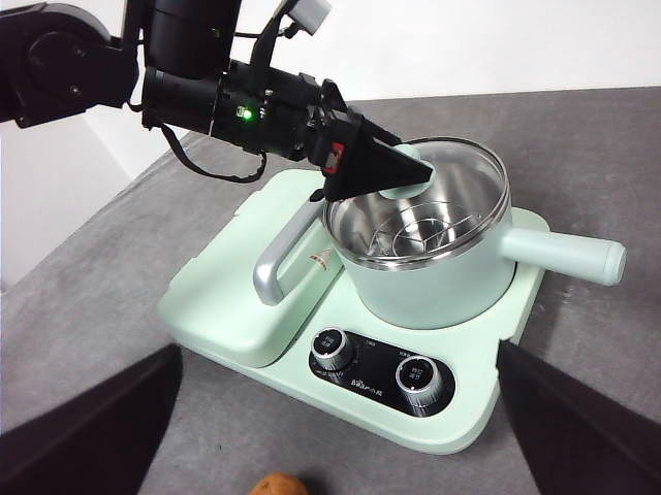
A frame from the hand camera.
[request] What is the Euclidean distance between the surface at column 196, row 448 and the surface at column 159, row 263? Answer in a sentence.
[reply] I get 34.2cm.
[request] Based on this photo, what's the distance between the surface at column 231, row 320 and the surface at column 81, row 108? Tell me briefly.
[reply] Approximately 22.6cm.
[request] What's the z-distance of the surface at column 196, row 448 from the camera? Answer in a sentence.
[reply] It's about 46.5cm away.
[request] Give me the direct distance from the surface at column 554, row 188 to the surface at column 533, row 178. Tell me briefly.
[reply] 3.1cm or so.
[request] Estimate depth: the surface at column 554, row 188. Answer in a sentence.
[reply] I'd say 55.0cm.
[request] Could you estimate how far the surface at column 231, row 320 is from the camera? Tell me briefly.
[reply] Somewhere near 44.8cm.
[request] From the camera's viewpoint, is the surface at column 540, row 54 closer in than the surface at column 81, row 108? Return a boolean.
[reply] false
